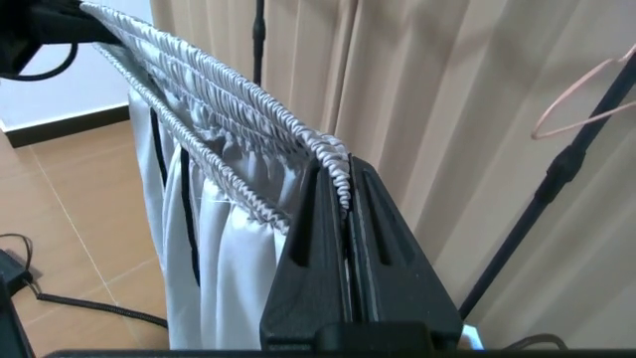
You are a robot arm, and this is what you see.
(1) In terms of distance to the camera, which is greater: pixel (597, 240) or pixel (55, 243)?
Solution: pixel (55, 243)
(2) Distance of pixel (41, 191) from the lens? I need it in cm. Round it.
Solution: 129 cm
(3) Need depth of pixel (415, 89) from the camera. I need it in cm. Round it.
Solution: 80 cm
